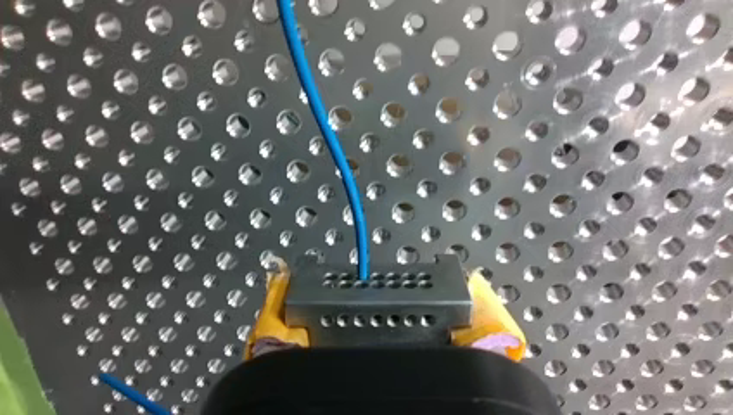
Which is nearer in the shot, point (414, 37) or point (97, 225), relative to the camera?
point (414, 37)

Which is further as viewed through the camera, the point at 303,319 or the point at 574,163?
the point at 574,163

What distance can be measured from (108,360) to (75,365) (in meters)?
0.02

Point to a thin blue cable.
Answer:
[331,130]

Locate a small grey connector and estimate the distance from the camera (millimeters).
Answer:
(377,296), 112 millimeters

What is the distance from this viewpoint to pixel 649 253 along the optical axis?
0.20 meters

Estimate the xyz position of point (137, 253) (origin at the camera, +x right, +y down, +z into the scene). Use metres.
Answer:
(-0.104, 0.014, 0.234)

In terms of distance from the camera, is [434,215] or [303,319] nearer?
[303,319]

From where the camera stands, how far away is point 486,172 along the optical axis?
19.6cm

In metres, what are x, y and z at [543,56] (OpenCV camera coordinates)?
(0.059, -0.056, 0.175)

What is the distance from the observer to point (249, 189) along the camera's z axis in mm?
212

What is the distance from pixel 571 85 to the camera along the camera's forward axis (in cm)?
17.8

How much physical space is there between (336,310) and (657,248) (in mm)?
148

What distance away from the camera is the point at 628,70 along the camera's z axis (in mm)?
174

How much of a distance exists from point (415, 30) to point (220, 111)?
0.08 meters

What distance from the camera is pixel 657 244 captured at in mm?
200

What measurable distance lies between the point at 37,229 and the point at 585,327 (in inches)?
9.63

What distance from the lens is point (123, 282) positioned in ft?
0.80

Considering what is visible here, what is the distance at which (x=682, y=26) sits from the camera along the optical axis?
16.6 cm
